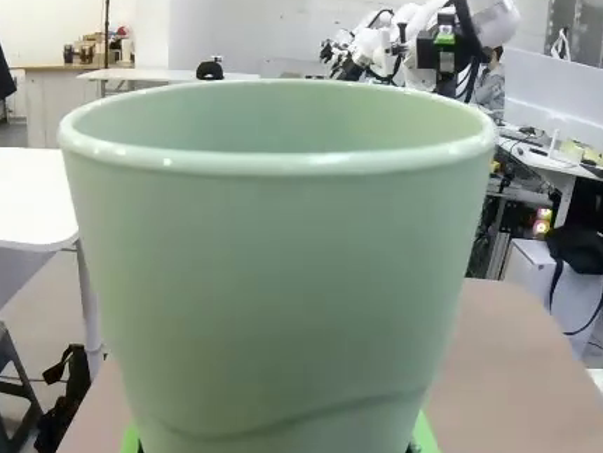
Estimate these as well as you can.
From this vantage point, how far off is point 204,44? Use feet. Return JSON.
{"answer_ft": 14.4}
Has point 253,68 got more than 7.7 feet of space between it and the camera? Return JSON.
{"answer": true}
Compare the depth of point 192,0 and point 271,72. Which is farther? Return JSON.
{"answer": "point 271,72"}
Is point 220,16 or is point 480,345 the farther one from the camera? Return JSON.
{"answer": "point 220,16"}
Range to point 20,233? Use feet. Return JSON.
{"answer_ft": 2.6}
